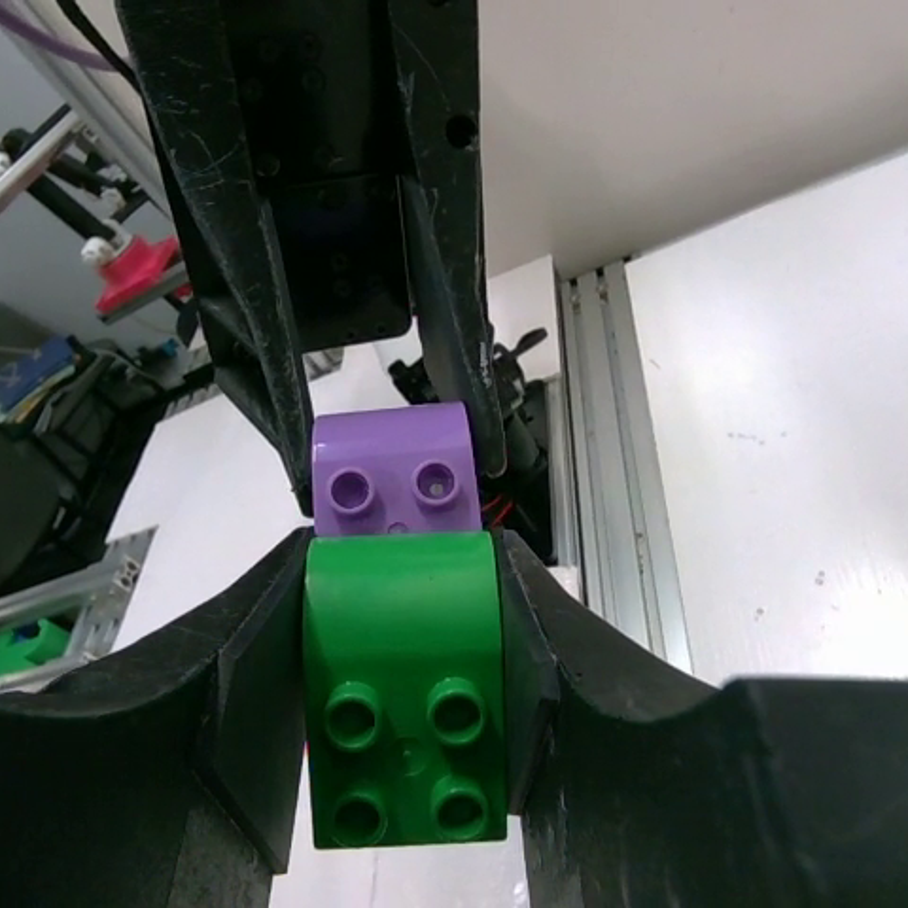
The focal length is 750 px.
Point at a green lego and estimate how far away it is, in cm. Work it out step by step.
Pixel: (401, 638)
Edges: (398, 537), (410, 843)
Apparent size = √((410 − 398)² + (843 − 537)²) = 306 px
Physical size ≈ 4.8 cm
Distance from the camera = focal length × physical size ÷ apparent size = 750 × 4.8 ÷ 306 = 11.8 cm
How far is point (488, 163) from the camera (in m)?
0.731
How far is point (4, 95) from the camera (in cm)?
209.1
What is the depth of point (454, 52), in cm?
17.5
